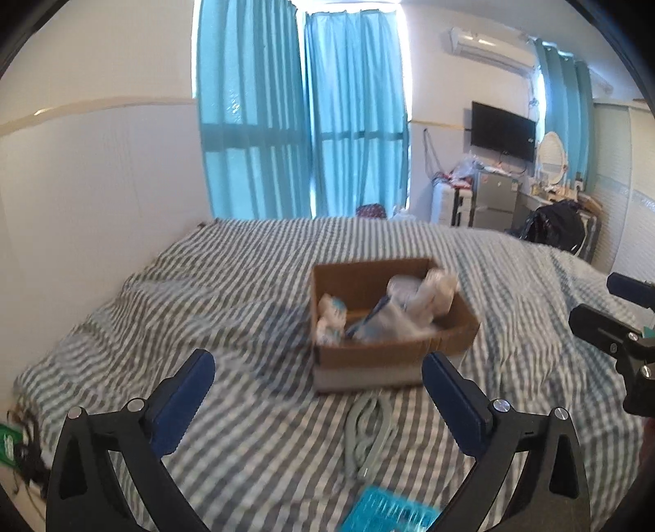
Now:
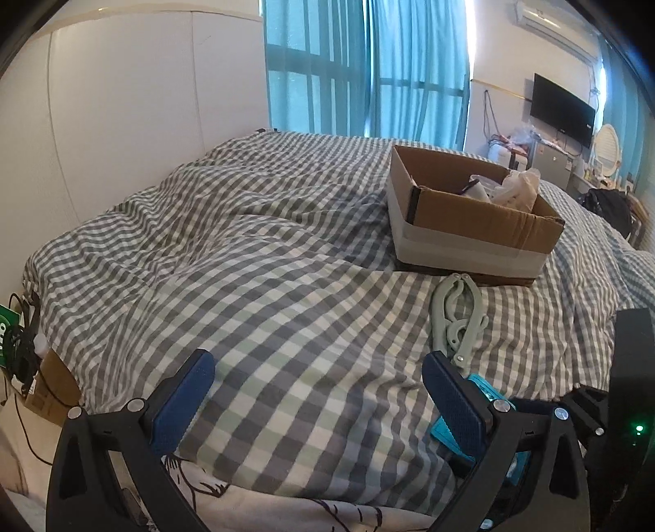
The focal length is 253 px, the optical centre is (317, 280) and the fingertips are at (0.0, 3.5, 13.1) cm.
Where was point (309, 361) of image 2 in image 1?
[239, 500]
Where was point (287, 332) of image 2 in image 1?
[224, 482]
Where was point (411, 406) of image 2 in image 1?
[322, 509]
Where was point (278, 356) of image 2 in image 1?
[221, 499]
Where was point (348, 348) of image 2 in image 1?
[269, 482]
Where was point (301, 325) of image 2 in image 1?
[234, 474]
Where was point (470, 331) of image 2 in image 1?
[376, 448]
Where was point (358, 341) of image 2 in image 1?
[279, 472]
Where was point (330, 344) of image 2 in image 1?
[255, 483]
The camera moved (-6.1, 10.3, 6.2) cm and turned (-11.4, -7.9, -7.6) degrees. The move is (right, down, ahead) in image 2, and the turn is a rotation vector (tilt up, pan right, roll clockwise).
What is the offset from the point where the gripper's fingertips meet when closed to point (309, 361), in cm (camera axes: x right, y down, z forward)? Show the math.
In image 1: (239, 500)
Lens distortion: too large to triangulate
Estimated depth ≈ 12.6 cm
Right of the camera ≈ -0.4 cm
Down from the camera ≈ 4.2 cm
Offset = (right, down, depth) - fingertips = (-0.4, 4.2, 12.6) - (0.0, 3.5, 13.1) = (-0.4, 0.7, -0.5) cm
Would the fingertips close on that exact spot? yes
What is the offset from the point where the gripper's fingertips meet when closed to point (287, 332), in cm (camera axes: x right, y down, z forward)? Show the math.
In image 1: (224, 482)
Lens distortion: too large to triangulate
Estimated depth ≈ 14.0 cm
Right of the camera = (x - centre x) * depth / focal length = (287 - 317) * 14.0 / 253 = -1.7 cm
Down from the camera = (y - centre y) * depth / focal length = (332 - 280) * 14.0 / 253 = 2.9 cm
Offset = (right, down, depth) - fingertips = (-1.7, 2.9, 14.0) - (0.0, 3.5, 13.1) = (-1.7, -0.6, 0.9) cm
Would the fingertips close on that exact spot? maybe
